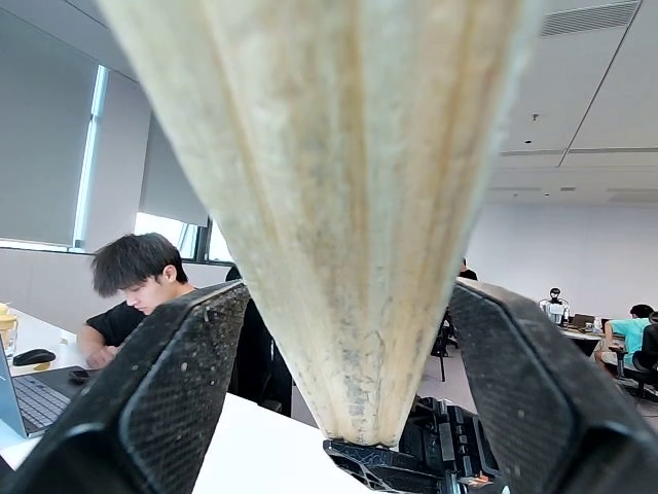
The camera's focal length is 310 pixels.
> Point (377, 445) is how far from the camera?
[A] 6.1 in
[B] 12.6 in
A
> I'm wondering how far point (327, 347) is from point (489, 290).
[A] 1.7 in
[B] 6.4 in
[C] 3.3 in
A
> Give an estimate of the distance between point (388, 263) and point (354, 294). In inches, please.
0.4 in
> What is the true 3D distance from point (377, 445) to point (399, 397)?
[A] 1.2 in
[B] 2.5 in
B
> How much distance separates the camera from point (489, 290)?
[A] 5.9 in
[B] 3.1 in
B
